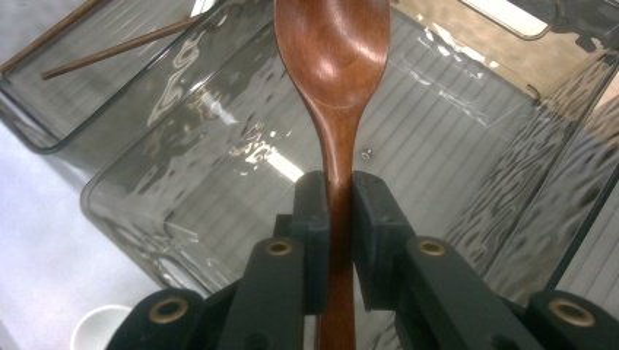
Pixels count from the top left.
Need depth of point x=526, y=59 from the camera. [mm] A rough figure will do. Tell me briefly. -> Looks like 231 millimeters.
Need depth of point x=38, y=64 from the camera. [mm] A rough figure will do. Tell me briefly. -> Looks like 241 millimeters.
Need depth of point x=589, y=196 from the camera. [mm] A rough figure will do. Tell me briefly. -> Looks like 146 millimeters.
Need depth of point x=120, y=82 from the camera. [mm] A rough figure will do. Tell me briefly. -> Looks like 239 millimeters.
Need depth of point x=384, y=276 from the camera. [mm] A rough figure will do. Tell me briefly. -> Looks like 74 millimeters.
